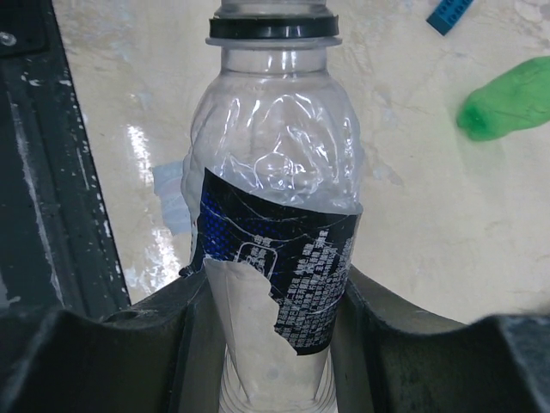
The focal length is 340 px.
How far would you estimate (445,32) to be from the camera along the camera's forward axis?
0.43m

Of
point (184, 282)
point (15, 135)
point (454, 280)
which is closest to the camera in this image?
point (184, 282)

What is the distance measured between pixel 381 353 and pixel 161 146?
0.36 metres

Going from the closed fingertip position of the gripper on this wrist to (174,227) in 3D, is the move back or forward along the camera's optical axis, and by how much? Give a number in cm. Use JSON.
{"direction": "forward", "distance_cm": 22.4}

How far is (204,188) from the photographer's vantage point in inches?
3.07

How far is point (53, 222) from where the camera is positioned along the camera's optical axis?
35.3cm

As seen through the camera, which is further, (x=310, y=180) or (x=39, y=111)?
(x=39, y=111)

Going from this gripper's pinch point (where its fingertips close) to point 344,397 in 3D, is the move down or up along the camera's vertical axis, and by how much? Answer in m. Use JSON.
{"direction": "down", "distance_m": 0.039}

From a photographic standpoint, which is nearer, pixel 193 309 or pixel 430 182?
pixel 193 309

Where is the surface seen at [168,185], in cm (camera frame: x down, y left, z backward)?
(-2.9, 12.7, -37.6)

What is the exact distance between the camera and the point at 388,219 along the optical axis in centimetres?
40.4

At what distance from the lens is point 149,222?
0.37 m

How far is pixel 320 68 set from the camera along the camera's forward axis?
0.08 m

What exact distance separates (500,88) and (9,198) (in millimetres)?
528

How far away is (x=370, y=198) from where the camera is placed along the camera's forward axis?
404mm

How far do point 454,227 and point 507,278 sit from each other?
0.310 feet

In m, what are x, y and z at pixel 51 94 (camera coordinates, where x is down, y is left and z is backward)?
(-0.128, 0.252, -0.365)

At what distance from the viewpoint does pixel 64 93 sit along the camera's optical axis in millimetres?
367

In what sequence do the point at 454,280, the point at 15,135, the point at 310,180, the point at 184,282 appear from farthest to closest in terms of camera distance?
the point at 454,280
the point at 15,135
the point at 184,282
the point at 310,180

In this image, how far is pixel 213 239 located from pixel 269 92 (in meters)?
0.04

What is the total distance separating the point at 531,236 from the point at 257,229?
47.9 cm

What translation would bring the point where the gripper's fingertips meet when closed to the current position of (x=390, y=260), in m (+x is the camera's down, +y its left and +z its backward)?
(0.040, -0.130, -0.251)

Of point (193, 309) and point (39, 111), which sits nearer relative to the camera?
point (193, 309)

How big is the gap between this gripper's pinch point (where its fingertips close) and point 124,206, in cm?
27.9

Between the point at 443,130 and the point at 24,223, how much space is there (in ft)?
1.61

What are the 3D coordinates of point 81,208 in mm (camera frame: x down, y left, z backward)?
(-3, 215, -359)

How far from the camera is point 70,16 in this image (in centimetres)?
37.7
